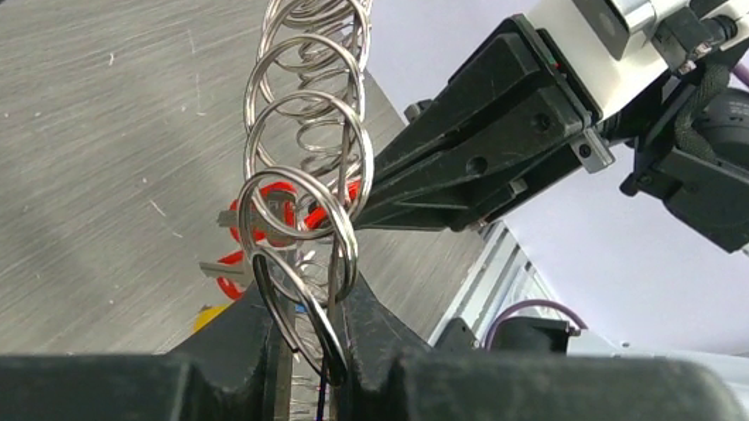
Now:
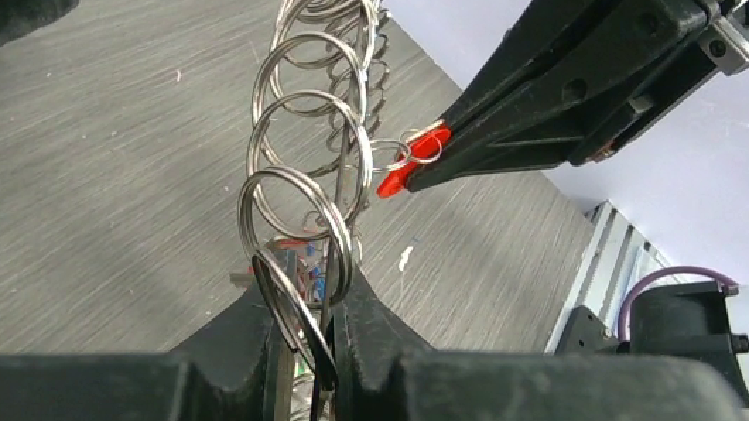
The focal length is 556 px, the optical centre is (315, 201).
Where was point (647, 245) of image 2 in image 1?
[528, 265]
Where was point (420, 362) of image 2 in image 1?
on the gripper
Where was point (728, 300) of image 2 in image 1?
[571, 339]
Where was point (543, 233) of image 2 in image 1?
[438, 247]
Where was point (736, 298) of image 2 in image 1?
[577, 339]
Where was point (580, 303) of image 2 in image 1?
[458, 314]
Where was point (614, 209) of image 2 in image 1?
[506, 229]
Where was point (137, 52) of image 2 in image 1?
[72, 30]
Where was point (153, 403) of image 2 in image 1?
on the gripper
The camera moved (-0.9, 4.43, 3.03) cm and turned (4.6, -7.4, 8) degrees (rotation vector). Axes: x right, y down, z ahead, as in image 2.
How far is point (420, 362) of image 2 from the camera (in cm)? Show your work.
Match in image 1: it moves with the camera, so can't triangulate
Depth: about 3.6 cm
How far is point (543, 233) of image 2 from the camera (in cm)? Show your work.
Match in image 1: (438, 247)
Lens distortion: small
Corrected for the turn = (438, 247) rotated by (-4.6, 7.4, -8) degrees = (526, 271)
Shift in y = 271 - 233 = 38 px
Pixels from centre = 271 - 201 = 70 px
Depth = (focal length * move down - pixels from centre * move ahead) / shift = (556 * 4.43 - 70 * 3.03) / 38 = (2463.08 - 212.1) / 38 = 2250.98 / 38 = 59.2 cm
